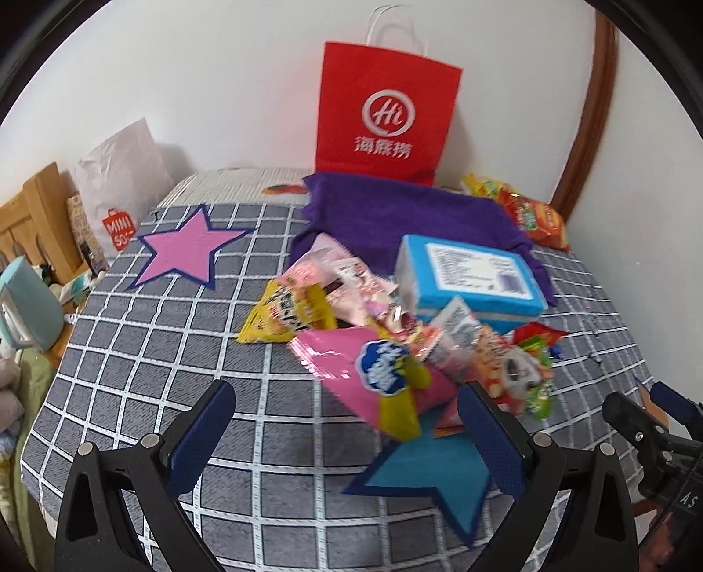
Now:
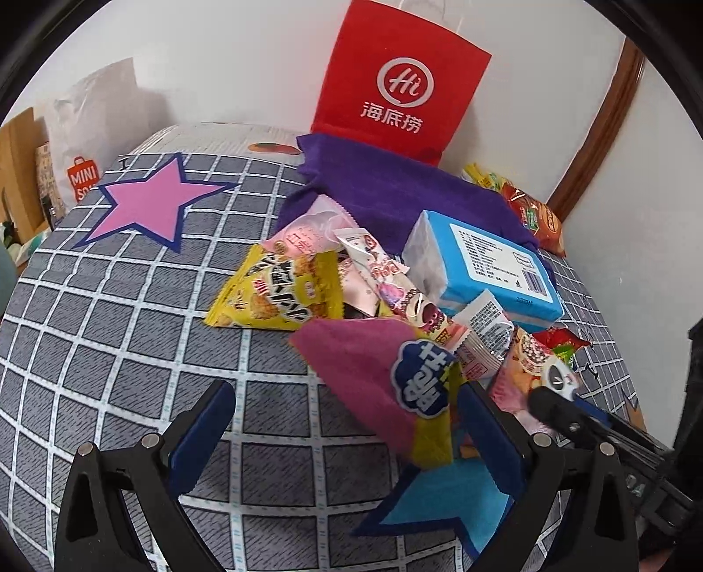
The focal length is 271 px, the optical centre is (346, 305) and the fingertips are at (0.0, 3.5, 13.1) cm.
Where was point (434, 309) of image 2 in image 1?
[410, 317]
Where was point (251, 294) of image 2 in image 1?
[268, 318]
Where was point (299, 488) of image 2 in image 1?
[302, 453]
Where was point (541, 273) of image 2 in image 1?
[522, 273]
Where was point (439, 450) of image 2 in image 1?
[406, 424]
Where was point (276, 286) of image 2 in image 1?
[284, 310]
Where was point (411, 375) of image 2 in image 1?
[370, 364]
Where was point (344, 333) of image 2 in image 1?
[323, 339]
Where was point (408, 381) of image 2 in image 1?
[368, 369]
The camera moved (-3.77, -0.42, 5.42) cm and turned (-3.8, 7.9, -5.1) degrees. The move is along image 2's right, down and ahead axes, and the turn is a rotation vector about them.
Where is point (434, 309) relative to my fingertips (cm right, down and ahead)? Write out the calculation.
Match in image 1: (410, 317)
Lens distortion: small
Without the rotation = (410, 317) rotated by (3.8, -7.9, 5.1) degrees = (371, 303)
Disparity in x = 371 - 434 = -63 px
Pixels from centre = 371 - 346 = 25 px
Depth = (focal length · move right - pixels from centre · move ahead) / disparity = (271 · (-3.77) - 25 · 5.42) / (-63) = (-1021.67 - 135.5) / (-63) = -1157.17 / (-63) = 18.4 cm
Right of the camera ≈ 6.2 cm
Down from the camera ≈ 0.2 cm
From the fingertips = (right, down, depth) - fingertips = (6.2, 0.2, 18.4) - (0.0, 3.5, 13.1) = (6.2, -3.3, 5.3) cm
If I closed now, would that point be between the fingertips? no
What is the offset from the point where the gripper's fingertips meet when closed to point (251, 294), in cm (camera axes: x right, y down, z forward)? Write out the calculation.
Match in image 1: (268, 318)
Lens distortion: small
Without the rotation = (268, 318) rotated by (3.8, -7.9, 5.1) degrees = (226, 291)
Disparity in x = 226 - 251 = -25 px
Pixels from centre = 226 - 346 = -120 px
Depth = (focal length · move right - pixels from centre · move ahead) / disparity = (271 · (-3.77) - (-120) · 5.42) / (-25) = (-1021.67 - (-650.4)) / (-25) = -371.27 / (-25) = 14.9 cm
Right of the camera ≈ -5.5 cm
Down from the camera ≈ -0.6 cm
From the fingertips = (right, down, depth) - fingertips = (-5.5, -0.6, 14.9) - (0.0, 3.5, 13.1) = (-5.5, -4.1, 1.8) cm
If I closed now, would that point be between the fingertips? no
